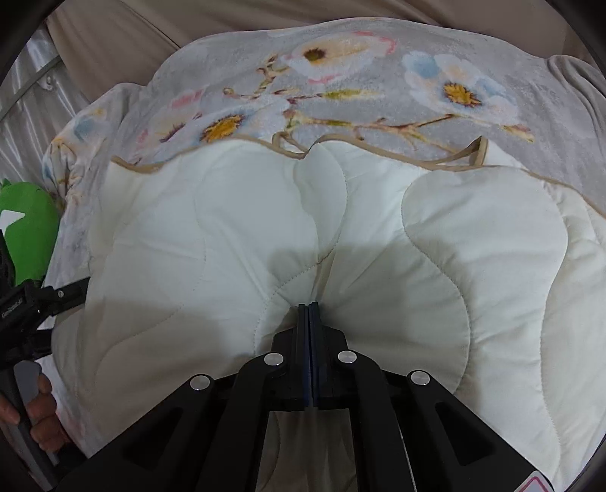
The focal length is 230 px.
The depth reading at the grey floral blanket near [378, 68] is 22.7 cm.
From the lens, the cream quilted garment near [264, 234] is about 14.4 cm away.
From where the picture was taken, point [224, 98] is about 29.5 cm away.
